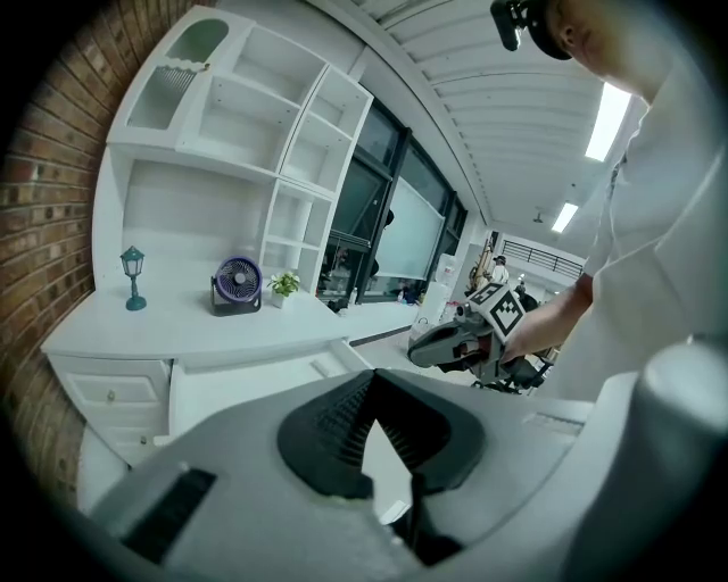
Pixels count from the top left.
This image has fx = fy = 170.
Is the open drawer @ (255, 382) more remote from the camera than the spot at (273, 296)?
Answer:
No
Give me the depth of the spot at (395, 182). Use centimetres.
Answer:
171.6cm
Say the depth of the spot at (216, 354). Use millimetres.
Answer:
345mm
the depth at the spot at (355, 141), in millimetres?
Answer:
710mm
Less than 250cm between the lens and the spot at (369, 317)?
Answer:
Yes
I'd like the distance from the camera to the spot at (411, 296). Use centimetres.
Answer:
280.9cm
